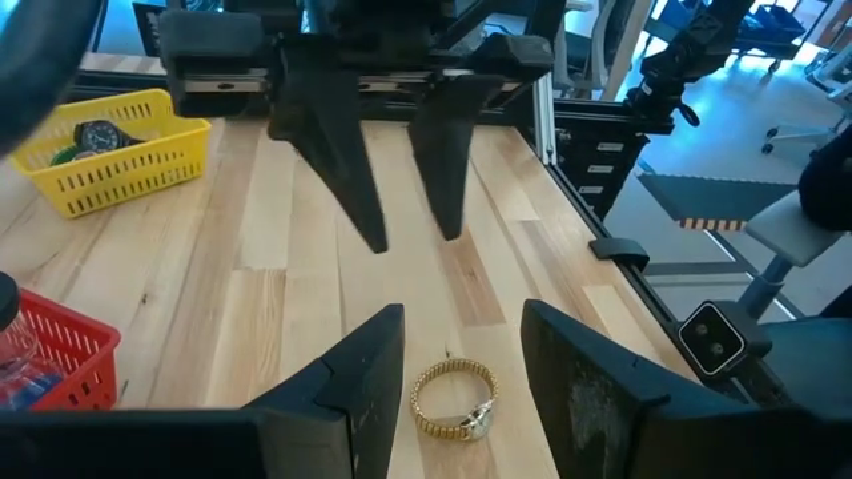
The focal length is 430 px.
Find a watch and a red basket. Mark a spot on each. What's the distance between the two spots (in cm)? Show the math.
Watch: pixel (471, 430), depth ≈ 27.6 cm
Red basket: pixel (77, 341), depth ≈ 24.8 cm
Offset across the image ≈ 24.0 cm
Depth offset = 27.6 - 24.8 = 2.8 cm
Distance = √(offset across the image² + depth offset²) = √(24.0² + 2.8²) = 24.2 cm
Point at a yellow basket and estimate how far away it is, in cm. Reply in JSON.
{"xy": [89, 184], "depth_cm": 36.8}
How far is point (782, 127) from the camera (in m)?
3.216
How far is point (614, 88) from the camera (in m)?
2.146
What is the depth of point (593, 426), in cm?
7.1
